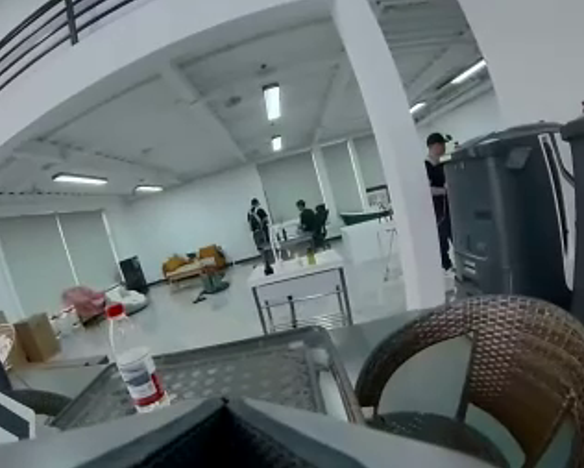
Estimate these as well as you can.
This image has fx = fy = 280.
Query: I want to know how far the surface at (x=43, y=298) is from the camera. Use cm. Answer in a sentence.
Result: Seen from the camera, the surface at (x=43, y=298) lies at a depth of 342 cm.
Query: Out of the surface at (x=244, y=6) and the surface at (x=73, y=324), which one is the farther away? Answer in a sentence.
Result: Of the surface at (x=244, y=6) and the surface at (x=73, y=324), the more remote from the camera is the surface at (x=73, y=324).
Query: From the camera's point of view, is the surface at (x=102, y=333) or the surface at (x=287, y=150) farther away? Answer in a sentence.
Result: Looking at the surface at (x=287, y=150) and the surface at (x=102, y=333), the one further back is the surface at (x=287, y=150).
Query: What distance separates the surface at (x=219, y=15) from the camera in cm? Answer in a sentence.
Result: By my estimate, the surface at (x=219, y=15) is 163 cm from the camera.
